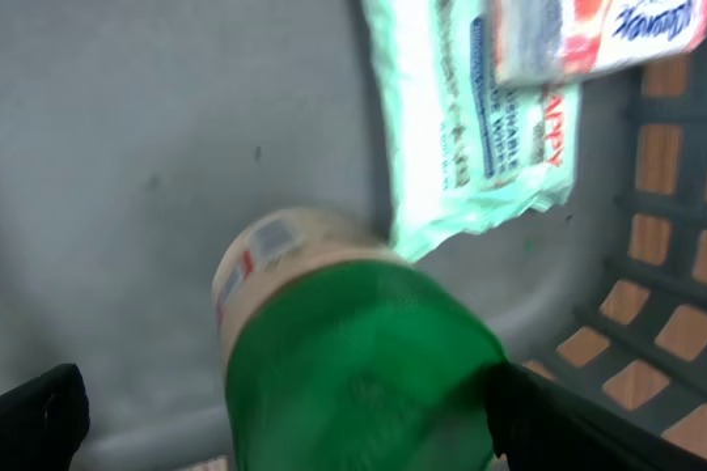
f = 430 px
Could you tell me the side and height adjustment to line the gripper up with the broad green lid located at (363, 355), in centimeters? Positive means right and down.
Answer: [+1.5, -1.5]
